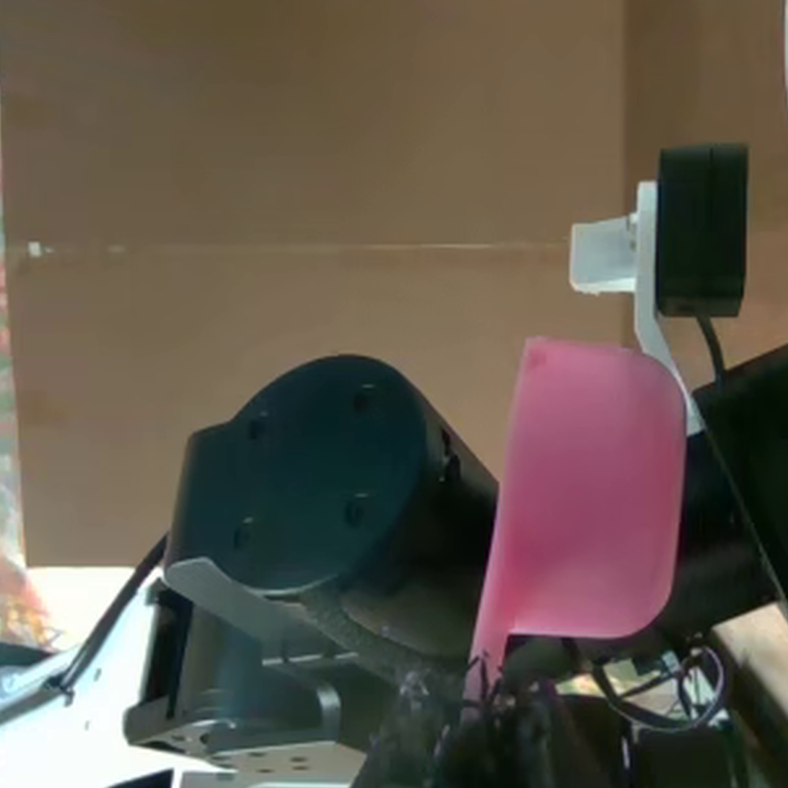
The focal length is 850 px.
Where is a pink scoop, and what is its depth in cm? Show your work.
Pixel: (583, 560)
Edges: (568, 635), (616, 350)
Span in the image = sqrt((616 - 568)**2 + (635 - 350)**2) = 289 px
Physical span ~ 3.8 cm
Depth = focal length * physical span / span in the image = 850 * 3.8 / 289 = 11.2 cm
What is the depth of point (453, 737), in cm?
7.5
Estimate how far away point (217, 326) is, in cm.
101.4
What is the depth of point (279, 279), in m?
1.008
